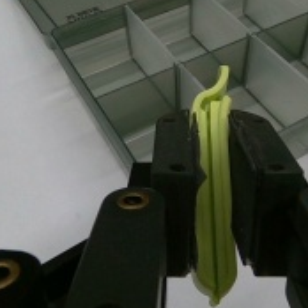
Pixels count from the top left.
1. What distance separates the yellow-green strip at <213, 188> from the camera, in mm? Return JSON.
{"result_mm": 94}
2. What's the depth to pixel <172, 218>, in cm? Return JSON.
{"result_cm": 8.0}
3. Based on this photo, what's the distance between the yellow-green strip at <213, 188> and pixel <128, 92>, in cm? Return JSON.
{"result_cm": 11.3}
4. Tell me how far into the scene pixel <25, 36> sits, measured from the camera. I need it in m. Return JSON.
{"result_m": 0.290}
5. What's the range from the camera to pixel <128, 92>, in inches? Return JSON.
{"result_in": 7.7}
